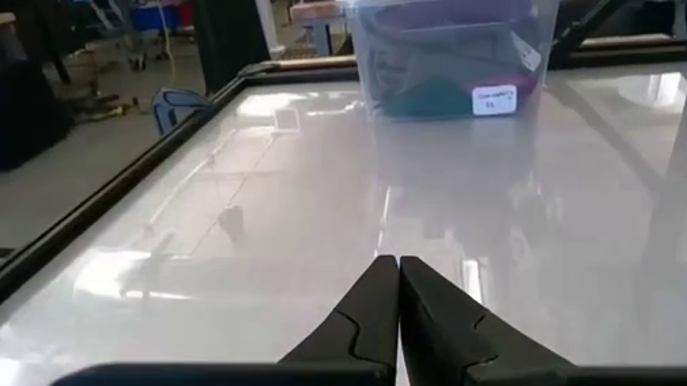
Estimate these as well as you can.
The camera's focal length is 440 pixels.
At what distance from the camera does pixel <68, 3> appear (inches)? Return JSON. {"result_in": 168.7}
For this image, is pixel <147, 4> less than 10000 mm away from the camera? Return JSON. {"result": true}
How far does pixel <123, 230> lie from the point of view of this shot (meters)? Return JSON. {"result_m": 0.421}
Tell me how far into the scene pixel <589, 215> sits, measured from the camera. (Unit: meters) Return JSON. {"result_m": 0.344}
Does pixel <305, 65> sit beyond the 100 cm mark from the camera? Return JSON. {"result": false}
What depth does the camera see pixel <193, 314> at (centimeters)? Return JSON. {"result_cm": 31.0}
